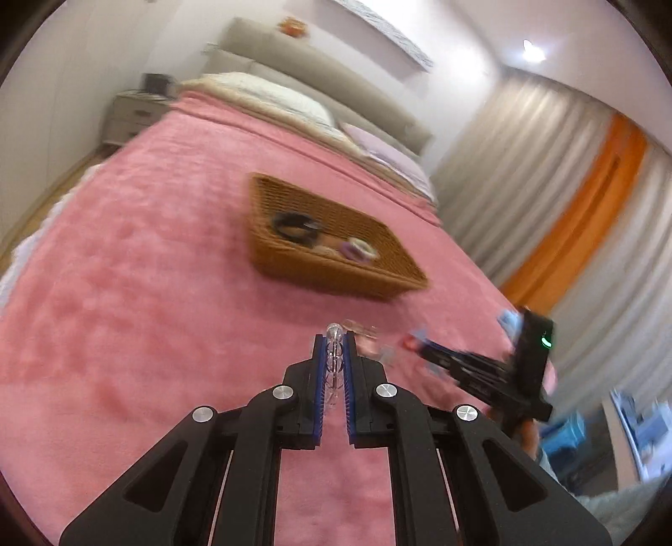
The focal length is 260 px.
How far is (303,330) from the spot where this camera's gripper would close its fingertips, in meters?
0.138

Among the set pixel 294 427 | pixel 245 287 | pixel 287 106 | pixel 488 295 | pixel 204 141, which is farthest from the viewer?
pixel 287 106

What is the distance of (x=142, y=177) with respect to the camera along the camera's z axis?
28.7cm

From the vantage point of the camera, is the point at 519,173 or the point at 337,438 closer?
the point at 337,438

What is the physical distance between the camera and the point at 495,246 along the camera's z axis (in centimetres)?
184.2

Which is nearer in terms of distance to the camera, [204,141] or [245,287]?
[245,287]

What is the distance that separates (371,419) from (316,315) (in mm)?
228

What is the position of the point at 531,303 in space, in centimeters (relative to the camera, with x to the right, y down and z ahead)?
(149.2, 19.7, 155.8)

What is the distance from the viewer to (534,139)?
153.5cm

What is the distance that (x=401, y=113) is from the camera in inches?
69.30

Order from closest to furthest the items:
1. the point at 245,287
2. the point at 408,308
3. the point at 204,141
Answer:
the point at 245,287 < the point at 408,308 < the point at 204,141

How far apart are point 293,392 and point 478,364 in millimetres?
283

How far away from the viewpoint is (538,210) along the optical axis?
1.544m

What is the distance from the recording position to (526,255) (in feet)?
5.307

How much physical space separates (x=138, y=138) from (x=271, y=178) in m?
0.346

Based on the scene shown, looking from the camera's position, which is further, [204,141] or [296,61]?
[296,61]

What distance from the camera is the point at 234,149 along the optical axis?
23.39 inches

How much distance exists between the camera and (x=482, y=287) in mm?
974

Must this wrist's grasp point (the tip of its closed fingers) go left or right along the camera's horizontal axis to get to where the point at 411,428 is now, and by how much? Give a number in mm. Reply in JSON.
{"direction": "right", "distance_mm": 20}

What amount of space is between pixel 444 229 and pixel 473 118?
130.9cm

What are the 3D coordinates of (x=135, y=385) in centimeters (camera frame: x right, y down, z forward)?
(-13.7, 7.3, 12.6)

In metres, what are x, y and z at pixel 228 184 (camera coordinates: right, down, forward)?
(-0.195, -0.169, 0.418)

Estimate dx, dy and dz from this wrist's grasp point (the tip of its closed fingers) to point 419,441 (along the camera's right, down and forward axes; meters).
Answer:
(0.021, 0.007, -0.077)

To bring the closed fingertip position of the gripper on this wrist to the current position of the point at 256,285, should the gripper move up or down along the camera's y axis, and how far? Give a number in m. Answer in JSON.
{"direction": "up", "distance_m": 0.026}

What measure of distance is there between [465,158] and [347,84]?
140.0 cm

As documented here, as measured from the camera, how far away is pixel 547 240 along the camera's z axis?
4.850ft

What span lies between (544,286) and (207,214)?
210.8 centimetres
